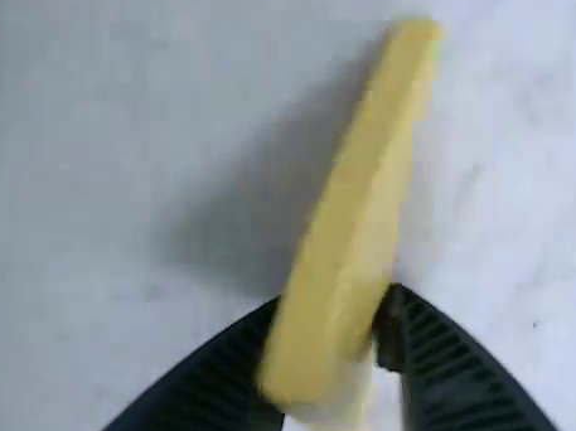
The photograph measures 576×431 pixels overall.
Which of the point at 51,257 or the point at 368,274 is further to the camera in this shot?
the point at 51,257

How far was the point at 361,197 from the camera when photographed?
94 mm

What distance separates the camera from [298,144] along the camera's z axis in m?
0.110

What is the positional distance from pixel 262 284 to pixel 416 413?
1.82 inches

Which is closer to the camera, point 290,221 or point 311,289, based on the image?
point 311,289

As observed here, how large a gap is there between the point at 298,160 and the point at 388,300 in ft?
0.109

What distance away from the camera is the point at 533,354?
119 millimetres

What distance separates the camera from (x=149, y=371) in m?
0.131

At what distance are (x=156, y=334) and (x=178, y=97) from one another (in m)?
0.052

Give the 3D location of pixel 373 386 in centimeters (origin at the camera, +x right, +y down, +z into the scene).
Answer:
(1.9, 3.8, 12.4)

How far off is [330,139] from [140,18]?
1.58 inches

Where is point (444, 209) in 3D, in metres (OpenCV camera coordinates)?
(0.031, -0.001, 0.110)

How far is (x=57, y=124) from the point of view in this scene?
114mm

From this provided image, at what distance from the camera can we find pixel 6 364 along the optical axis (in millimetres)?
135

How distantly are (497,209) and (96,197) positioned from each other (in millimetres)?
80

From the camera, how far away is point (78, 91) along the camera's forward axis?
0.112m

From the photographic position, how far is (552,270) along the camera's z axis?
4.40 inches

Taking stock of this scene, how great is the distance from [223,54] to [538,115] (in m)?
0.059

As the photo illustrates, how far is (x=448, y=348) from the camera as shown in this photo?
0.098 meters

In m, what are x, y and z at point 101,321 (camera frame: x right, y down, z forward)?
(-0.040, 0.023, 0.128)

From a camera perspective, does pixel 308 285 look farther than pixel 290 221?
No
